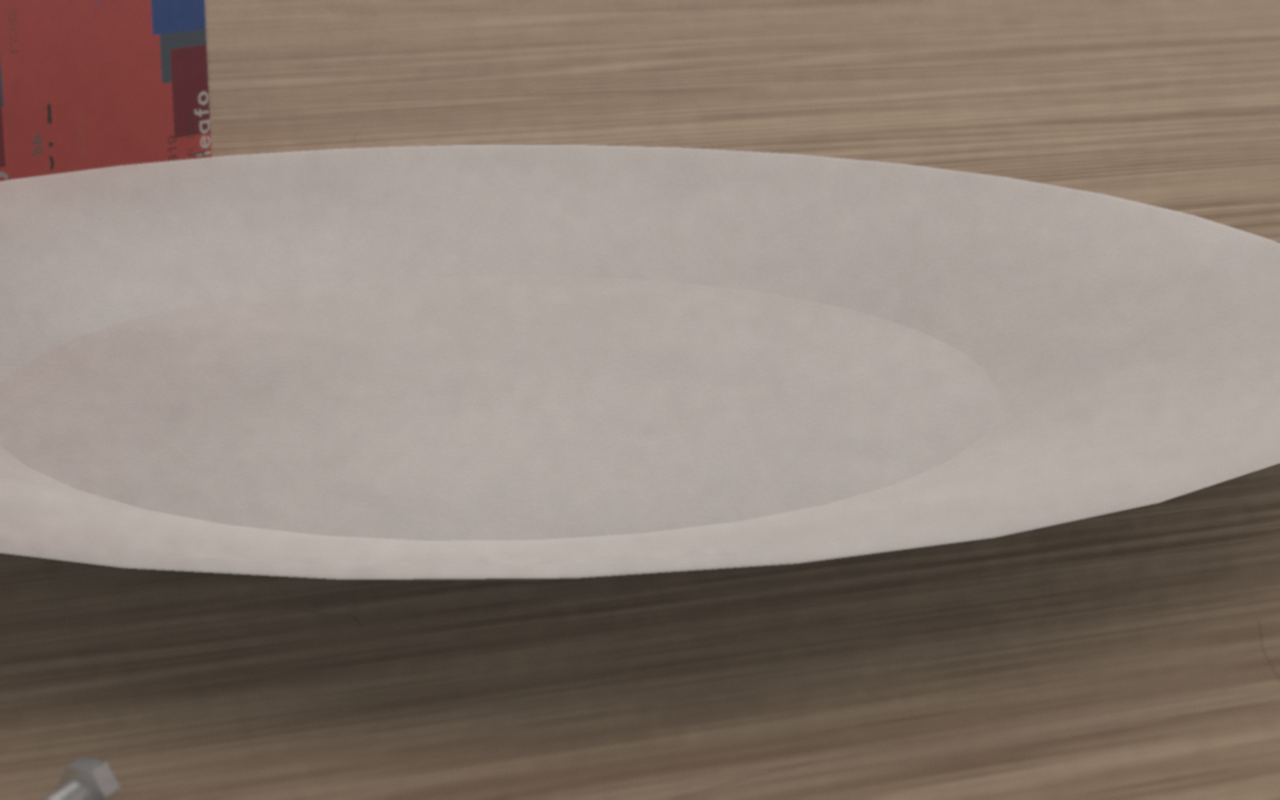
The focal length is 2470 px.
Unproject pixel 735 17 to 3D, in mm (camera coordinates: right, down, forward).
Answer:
(32, -130, 838)

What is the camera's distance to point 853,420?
0.339 m

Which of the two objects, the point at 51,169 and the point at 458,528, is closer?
the point at 458,528

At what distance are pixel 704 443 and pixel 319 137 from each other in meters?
0.288

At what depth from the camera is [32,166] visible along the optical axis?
505 millimetres

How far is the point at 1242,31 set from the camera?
803mm

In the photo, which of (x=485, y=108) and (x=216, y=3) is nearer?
(x=485, y=108)

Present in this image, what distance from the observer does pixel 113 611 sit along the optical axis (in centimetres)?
27.7

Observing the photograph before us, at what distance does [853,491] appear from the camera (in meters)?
0.308

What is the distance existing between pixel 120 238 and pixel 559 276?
0.075 meters

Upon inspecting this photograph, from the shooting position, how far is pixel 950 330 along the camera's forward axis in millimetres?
386

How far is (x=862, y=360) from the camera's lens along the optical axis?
1.218 feet

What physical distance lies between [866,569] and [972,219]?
0.146m

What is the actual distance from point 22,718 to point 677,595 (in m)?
0.076

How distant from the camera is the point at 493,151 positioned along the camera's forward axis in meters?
0.470

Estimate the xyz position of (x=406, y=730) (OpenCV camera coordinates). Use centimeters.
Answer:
(-2.3, 3.3, 24.5)

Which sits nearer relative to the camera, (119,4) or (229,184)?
(229,184)

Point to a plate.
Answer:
(604, 360)
